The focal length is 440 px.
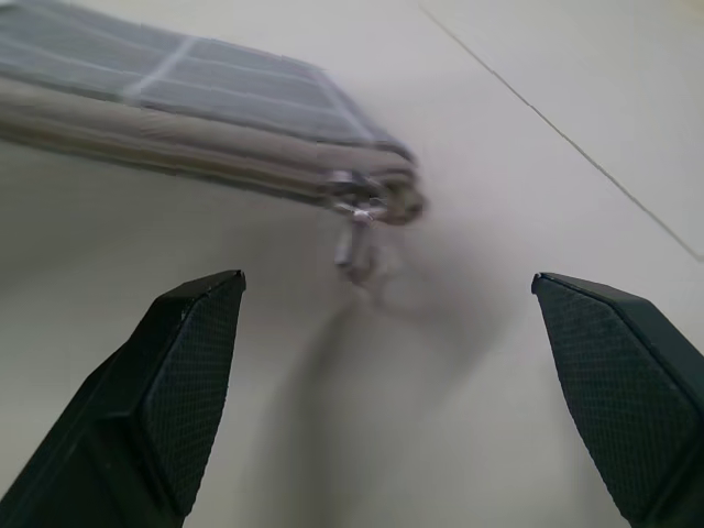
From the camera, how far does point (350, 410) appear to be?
0.109 m

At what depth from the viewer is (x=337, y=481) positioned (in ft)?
0.321

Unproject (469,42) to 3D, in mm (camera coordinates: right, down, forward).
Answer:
(67, -122, 237)

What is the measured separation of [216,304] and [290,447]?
0.042 meters

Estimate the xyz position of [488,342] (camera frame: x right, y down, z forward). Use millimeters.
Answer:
(40, 22, 122)

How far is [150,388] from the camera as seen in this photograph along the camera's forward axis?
5.8cm

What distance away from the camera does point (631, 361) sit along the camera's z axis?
6.6 cm

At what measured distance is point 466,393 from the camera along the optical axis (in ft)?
0.372

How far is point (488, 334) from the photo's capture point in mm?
124

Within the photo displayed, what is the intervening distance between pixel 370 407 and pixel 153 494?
2.33 inches

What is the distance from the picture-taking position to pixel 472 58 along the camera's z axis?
22.8 cm

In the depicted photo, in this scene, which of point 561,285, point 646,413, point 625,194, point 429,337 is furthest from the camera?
point 625,194

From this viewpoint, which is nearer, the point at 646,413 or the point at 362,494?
the point at 646,413

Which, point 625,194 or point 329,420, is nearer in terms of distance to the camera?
point 329,420

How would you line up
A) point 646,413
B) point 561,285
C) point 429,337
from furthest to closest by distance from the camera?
1. point 429,337
2. point 561,285
3. point 646,413

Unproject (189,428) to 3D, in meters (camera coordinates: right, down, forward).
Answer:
(-0.025, 0.026, 0.068)

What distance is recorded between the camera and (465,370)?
0.118 metres

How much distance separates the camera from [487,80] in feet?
0.712

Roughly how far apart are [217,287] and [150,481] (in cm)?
3.5

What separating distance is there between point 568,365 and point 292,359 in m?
0.065

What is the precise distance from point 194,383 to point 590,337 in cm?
6.9
